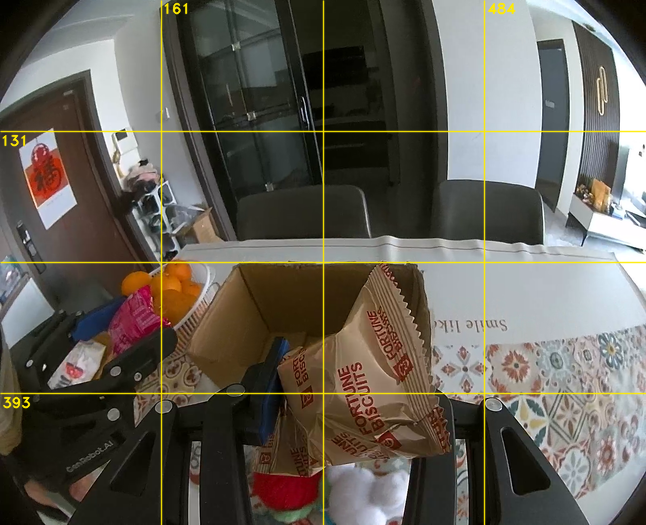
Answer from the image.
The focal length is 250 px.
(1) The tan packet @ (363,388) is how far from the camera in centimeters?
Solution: 6.9cm.
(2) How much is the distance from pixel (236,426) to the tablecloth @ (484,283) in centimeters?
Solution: 49.4cm.
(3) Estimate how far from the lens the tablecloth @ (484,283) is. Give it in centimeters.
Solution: 42.1cm.
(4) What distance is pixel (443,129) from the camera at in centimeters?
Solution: 99.4cm.
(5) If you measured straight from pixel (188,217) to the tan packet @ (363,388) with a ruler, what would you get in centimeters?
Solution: 178.7cm.
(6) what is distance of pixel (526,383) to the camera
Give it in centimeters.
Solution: 25.6cm.
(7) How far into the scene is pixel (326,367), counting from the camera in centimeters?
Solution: 7.6cm.
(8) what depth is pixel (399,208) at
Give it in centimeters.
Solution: 161.2cm.
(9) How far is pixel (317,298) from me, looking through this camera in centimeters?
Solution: 32.5cm.
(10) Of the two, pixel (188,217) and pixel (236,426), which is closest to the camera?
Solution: Pixel (236,426).
